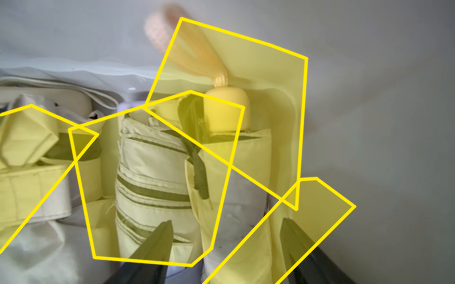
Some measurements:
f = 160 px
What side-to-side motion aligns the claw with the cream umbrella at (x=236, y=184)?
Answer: right by 6 mm
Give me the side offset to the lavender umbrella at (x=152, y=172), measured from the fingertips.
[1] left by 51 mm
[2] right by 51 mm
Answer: 1
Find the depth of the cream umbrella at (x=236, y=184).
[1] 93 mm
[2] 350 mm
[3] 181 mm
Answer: 1
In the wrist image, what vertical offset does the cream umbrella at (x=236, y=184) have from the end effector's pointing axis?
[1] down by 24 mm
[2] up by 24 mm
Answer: 2
